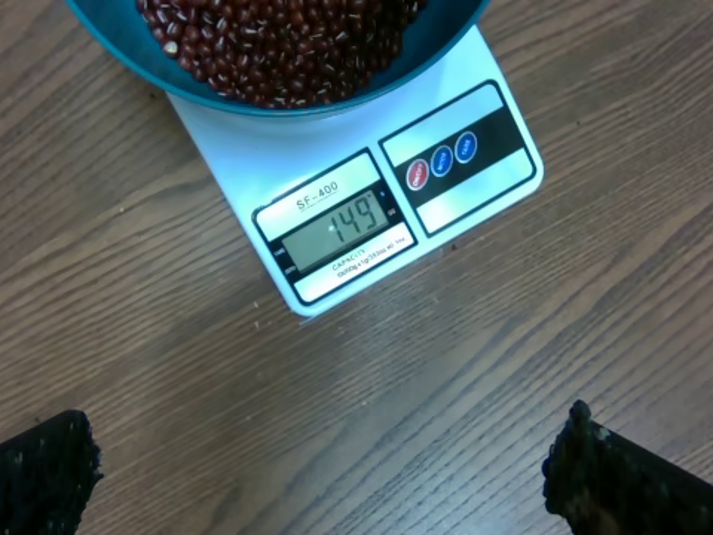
I'd like the distance from the camera to the white scale at (376, 195).
1) 244 millimeters 2) 163 millimeters
1
Looking at this photo, is the surface at (134, 242) or the surface at (655, 464) farther from where the picture was taken?
1) the surface at (134, 242) 2) the surface at (655, 464)
1
How far does the surface at (421, 229) lie from the point of view of this shot?
1) 92 millimeters 2) 152 millimeters 3) 411 millimeters 4) 250 millimeters
4
